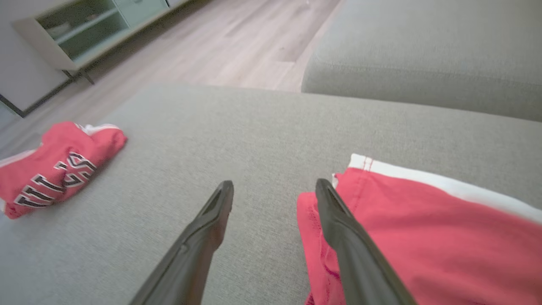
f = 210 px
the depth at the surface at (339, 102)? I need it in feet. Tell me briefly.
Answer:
About 1.1 feet.
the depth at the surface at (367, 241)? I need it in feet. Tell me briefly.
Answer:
About 0.2 feet.
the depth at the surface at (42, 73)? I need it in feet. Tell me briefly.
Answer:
About 5.0 feet.
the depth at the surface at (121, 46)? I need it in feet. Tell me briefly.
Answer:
About 6.5 feet.
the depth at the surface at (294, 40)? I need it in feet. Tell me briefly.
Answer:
About 4.4 feet.
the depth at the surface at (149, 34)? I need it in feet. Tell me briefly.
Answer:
About 6.7 feet.
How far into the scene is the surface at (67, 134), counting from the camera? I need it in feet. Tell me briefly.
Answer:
Around 1.1 feet.
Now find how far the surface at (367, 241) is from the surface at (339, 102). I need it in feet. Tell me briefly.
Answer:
That's roughly 1.0 feet.
